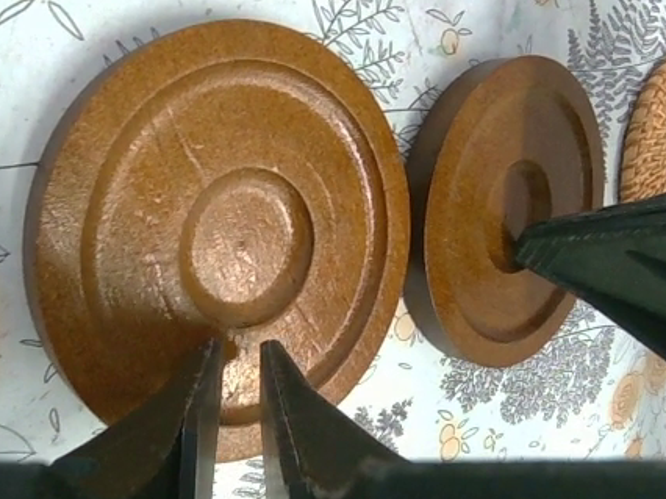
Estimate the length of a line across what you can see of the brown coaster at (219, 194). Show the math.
True size: about 8.3 cm
Opposite edges: (177, 359), (286, 29)
Apparent size = sqrt((286 - 177)^2 + (359 - 29)^2) = 348 px
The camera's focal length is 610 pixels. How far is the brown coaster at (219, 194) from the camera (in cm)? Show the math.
Distance from the camera = focal length * true size / apparent size = 610 * 8.3 / 348 = 14.5 cm
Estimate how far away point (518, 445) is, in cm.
25.6
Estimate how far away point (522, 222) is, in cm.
22.2
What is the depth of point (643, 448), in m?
0.332
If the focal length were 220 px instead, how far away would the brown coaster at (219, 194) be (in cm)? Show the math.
Distance from the camera = focal length * true size / apparent size = 220 * 8.3 / 348 = 5.2 cm
